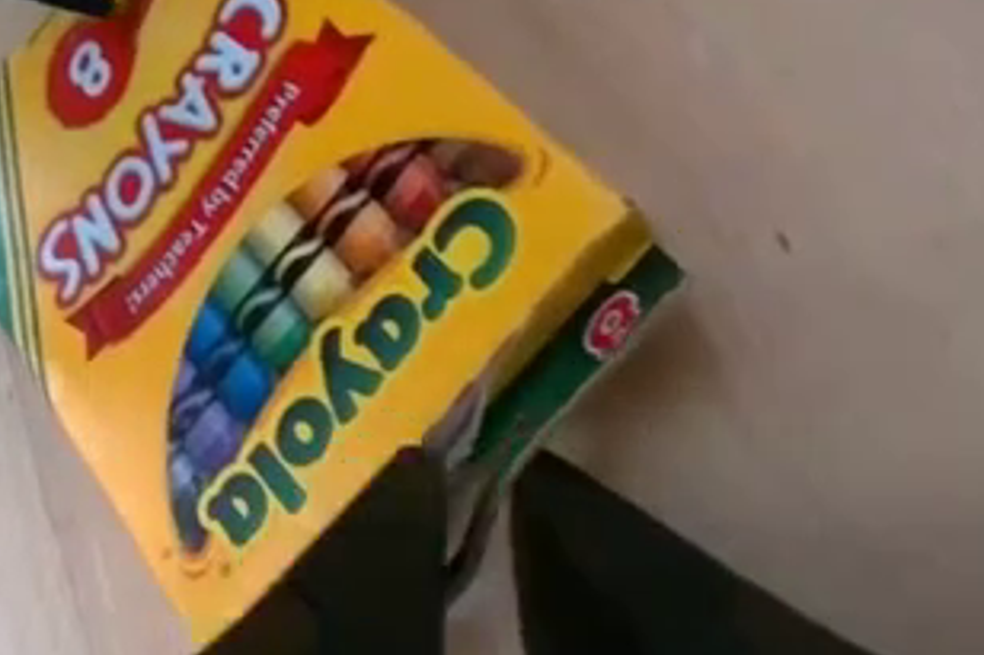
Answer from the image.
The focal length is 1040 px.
<question>Jaw opening for the yellow-and-green crayon box seen at (314, 273) in meters? Roughly is fine. Reply in plain English.</question>
<answer>Looks like 0.07 meters.</answer>
<question>What's the distance from my viewpoint to the yellow-and-green crayon box seen at (314, 273) in meters? Roughly is fine. Reply in plain English.</question>
<answer>That's 0.12 meters.</answer>
